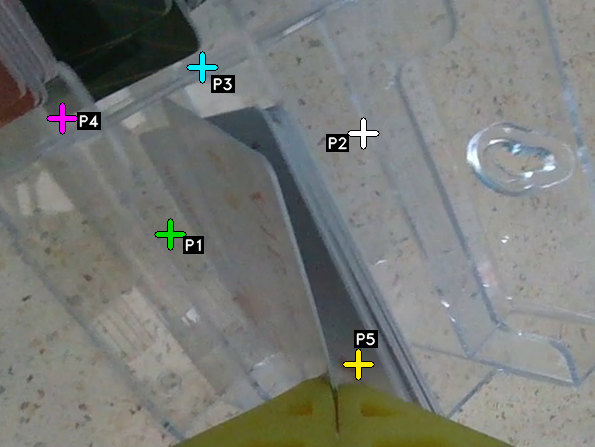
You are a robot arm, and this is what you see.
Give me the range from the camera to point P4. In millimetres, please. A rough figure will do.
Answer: ~143 mm.
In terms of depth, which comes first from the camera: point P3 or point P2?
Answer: Point P3.
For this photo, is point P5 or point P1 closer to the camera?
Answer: Point P5.
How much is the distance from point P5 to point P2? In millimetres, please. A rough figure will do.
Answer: ~100 mm.
